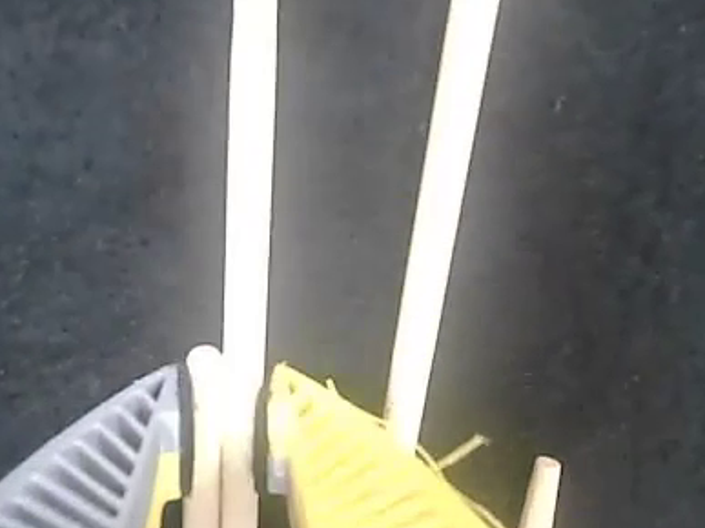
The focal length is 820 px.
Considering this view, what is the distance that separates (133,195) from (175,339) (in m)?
0.027

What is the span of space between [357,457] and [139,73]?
2.63 inches

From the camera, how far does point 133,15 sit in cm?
12.3

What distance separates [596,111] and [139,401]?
0.273ft

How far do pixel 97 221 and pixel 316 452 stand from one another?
0.053m

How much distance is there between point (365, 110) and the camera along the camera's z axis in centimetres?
13.4

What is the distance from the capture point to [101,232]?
0.133 metres

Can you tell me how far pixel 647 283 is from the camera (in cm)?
14.5

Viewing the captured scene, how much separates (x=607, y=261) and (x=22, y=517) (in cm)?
9.9

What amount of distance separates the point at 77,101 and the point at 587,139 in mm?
80

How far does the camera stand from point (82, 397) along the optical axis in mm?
142

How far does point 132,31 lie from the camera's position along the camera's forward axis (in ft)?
0.406

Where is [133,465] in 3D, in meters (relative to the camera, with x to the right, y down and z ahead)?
(-0.029, 0.026, 0.106)

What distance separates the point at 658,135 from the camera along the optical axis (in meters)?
0.135

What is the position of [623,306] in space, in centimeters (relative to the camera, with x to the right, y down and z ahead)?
(4.7, 0.7, 14.6)

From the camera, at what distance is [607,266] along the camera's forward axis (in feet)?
0.467

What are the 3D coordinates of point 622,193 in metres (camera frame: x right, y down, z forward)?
(0.044, -0.011, 0.138)

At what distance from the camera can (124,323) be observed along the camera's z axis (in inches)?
5.49
